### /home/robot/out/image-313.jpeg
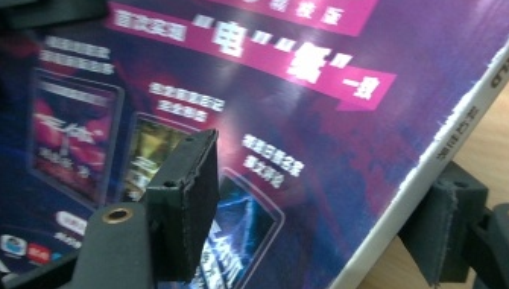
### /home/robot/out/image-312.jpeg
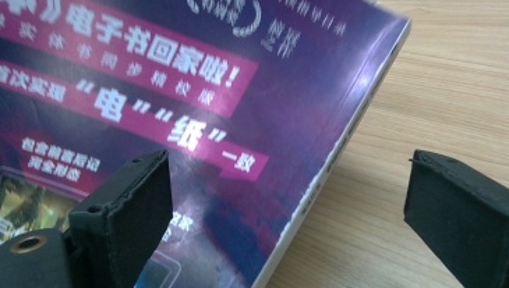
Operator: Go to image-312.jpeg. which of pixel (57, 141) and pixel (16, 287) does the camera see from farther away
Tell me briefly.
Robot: Looks like pixel (57, 141).
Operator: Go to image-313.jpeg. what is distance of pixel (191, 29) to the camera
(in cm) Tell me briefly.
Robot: About 12.5 cm.
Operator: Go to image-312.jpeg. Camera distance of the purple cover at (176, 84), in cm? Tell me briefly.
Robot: Around 12.1 cm.
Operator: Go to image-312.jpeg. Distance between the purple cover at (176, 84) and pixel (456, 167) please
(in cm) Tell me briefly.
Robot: About 9.8 cm, straight-line.
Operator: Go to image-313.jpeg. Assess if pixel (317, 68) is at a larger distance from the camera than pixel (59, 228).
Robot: no
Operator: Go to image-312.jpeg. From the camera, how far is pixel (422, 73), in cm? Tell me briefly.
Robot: It's roughly 21.4 cm from the lens.
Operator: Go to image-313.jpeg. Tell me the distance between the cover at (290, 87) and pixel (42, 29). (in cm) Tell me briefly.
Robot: It's about 10.3 cm.
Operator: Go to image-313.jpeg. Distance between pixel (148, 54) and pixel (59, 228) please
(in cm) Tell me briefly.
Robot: Approximately 10.6 cm.
